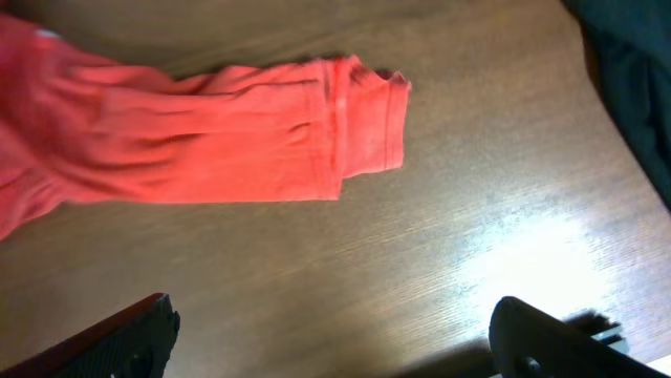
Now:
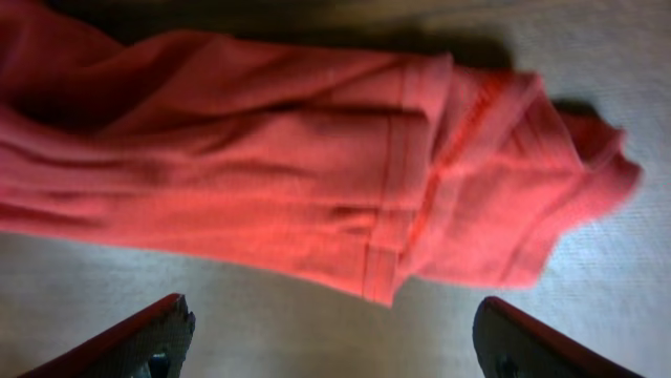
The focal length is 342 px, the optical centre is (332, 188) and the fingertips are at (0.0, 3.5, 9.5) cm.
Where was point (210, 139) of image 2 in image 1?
[229, 96]
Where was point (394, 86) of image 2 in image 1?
[302, 72]
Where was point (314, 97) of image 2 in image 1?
[270, 81]
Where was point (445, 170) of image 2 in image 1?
[335, 105]
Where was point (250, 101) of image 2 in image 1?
[243, 85]
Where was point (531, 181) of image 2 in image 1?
[371, 98]
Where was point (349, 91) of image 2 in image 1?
[284, 77]
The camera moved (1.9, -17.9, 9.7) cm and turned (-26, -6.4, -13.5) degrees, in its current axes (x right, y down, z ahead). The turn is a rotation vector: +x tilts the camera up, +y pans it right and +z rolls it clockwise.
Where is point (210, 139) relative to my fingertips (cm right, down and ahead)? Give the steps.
Match in image 1: (229, 96)
Lens distortion: small
Without the rotation = (229, 96) rotated by (26, 6.4, 13.5) degrees = (298, -128)
Parallax in y = -128 - 139 = -267 px
Pixels from centre = -128 - 188 = -316 px
Depth = (focal length × move down - pixels from centre × move ahead) / parallax = (342 × (-17.9) - (-316) × 9.7) / (-267) = (-6121.8 - (-3065.2)) / (-267) = -3056.6 / (-267) = 11.4 cm
Right of the camera = (x - centre x) × depth / focal length = (210 - 332) × 11.4 / 342 = -4.1 cm
Down from the camera = (y - centre y) × depth / focal length = (139 - 188) × 11.4 / 342 = -1.6 cm
Offset = (right, down, depth) - fingertips = (-4.1, -1.6, 11.4) - (0.0, 3.5, 9.5) = (-4.1, -5.1, 1.9) cm
Is that point where the fingertips would close? no
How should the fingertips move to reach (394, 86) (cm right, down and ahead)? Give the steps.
Match in image 1: (302, 72)
Lens distortion: small
Without the rotation = (302, 72) rotated by (26, 6.4, 13.5) degrees = (397, -150)
Parallax in y = -150 - 86 = -236 px
Pixels from centre = -150 - 188 = -338 px
Depth = (focal length × move down - pixels from centre × move ahead) / parallax = (342 × (-17.9) - (-338) × 9.7) / (-236) = (-6121.8 - (-3278.6)) / (-236) = -2843.2 / (-236) = 12.0 cm
Right of the camera = (x - centre x) × depth / focal length = (394 - 332) × 12.0 / 342 = 2.2 cm
Down from the camera = (y - centre y) × depth / focal length = (86 - 188) × 12.0 / 342 = -3.6 cm
Offset = (right, down, depth) - fingertips = (2.2, -3.6, 12.0) - (0.0, 3.5, 9.5) = (2.2, -7.1, 2.5) cm
Is that point where the fingertips would close? no
